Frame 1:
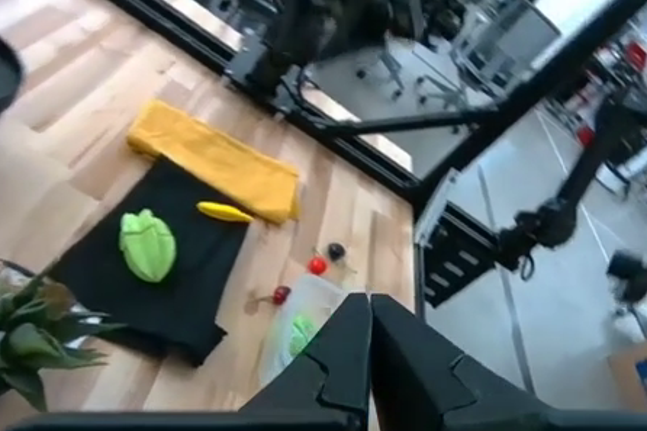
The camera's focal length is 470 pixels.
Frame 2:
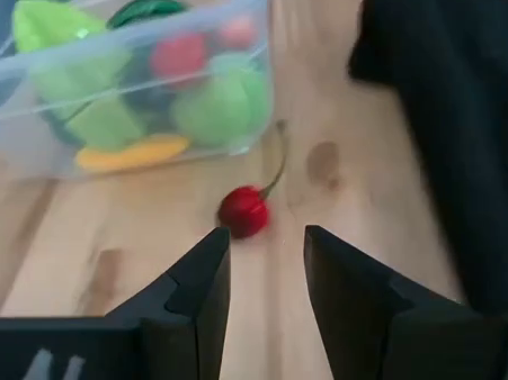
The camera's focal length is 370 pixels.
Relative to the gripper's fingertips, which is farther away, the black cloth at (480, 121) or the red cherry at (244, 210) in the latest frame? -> the black cloth
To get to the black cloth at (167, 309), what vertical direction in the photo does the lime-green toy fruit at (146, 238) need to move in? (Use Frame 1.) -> down
